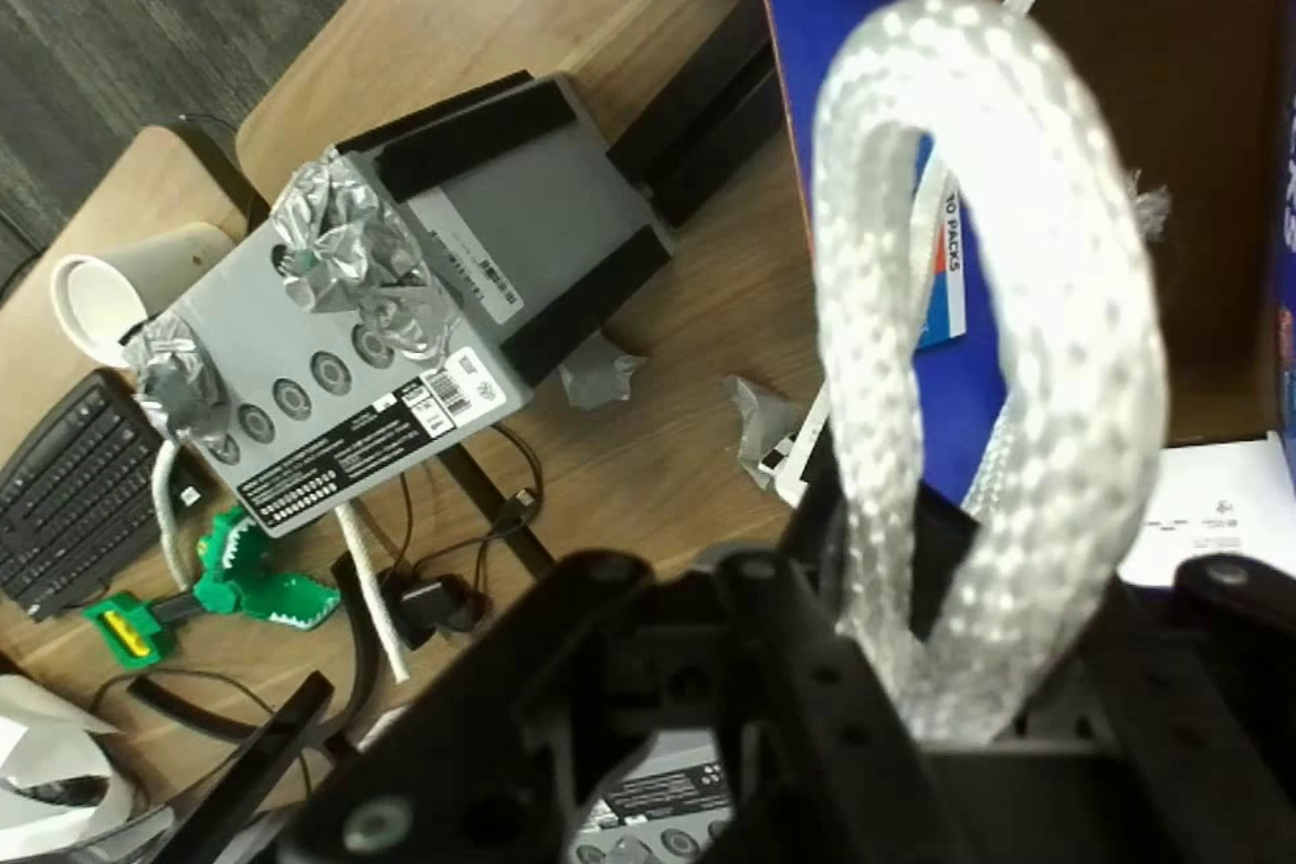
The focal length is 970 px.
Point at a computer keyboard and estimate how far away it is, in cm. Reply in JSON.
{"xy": [61, 523], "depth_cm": 104.0}
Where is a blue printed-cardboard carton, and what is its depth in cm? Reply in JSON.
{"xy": [1215, 25], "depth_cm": 45.6}
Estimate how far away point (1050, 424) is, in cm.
10.0
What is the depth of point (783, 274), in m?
0.608
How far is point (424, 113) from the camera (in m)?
0.488
